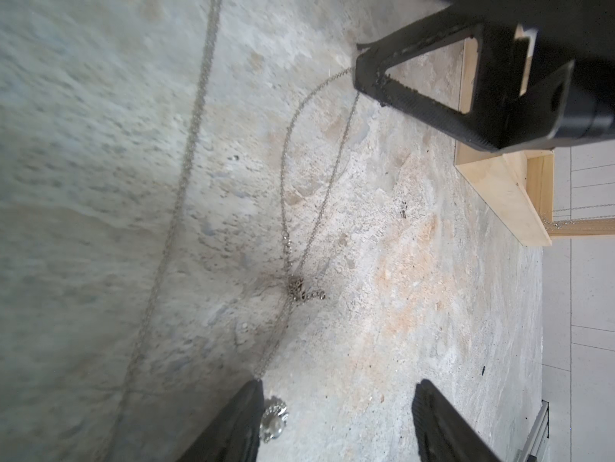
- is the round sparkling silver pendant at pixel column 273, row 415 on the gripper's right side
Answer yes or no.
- No
